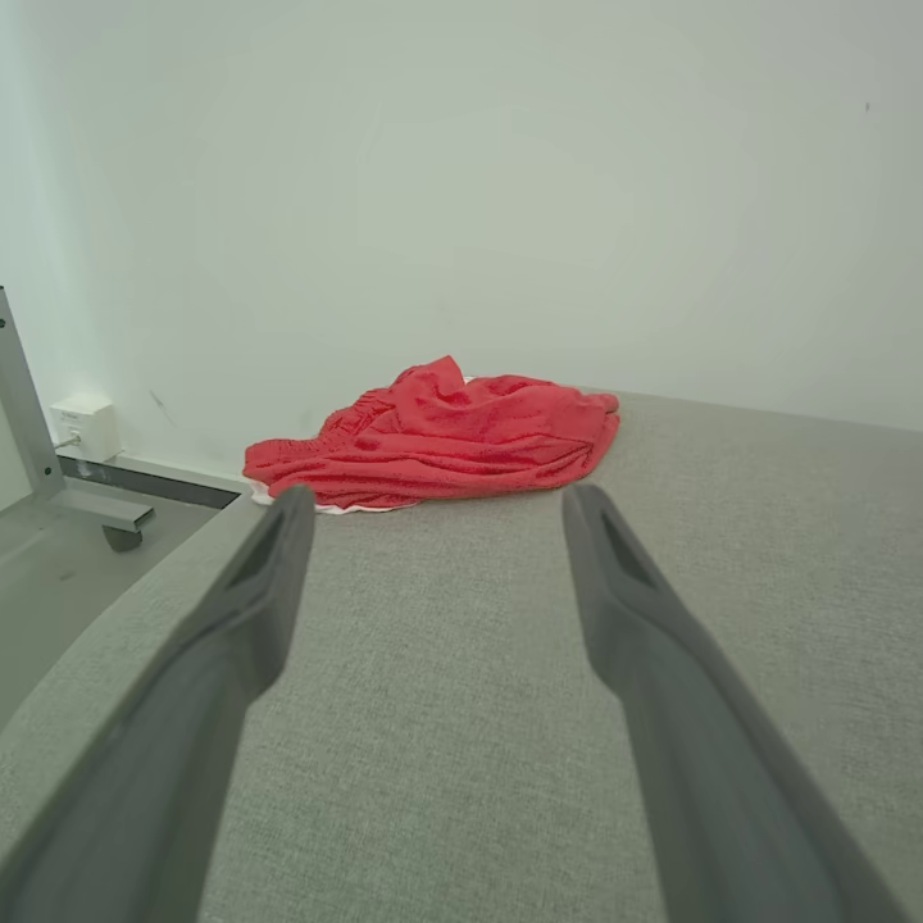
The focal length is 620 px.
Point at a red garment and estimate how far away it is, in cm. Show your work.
Pixel: (437, 437)
Edge pixels: (247, 454), (617, 407)
Span in the image = √((617 - 247)² + (454 - 407)²) = 373 px
True span ≈ 25.1 cm
Distance = focal length × true span / span in the image = 620 × 25.1 / 373 = 41.7 cm
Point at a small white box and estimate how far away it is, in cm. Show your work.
Pixel: (85, 414)
Edge pixels: (79, 395), (91, 460)
Span in the image = √((91 - 79)² + (460 - 395)²) = 66 px
True span ≈ 10.6 cm
Distance = focal length × true span / span in the image = 620 × 10.6 / 66 = 99.6 cm
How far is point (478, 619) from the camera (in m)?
0.298
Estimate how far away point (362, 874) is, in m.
0.211
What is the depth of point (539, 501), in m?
0.373
